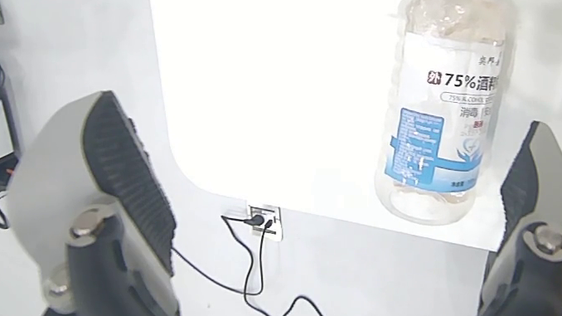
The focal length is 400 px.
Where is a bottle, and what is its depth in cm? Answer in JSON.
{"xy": [457, 21], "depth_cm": 21.2}
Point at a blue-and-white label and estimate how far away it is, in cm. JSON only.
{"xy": [449, 82], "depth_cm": 21.9}
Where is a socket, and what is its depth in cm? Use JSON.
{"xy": [276, 230], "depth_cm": 114.1}
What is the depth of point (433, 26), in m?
0.216
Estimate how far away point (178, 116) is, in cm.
38.8
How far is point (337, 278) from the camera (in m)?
1.095
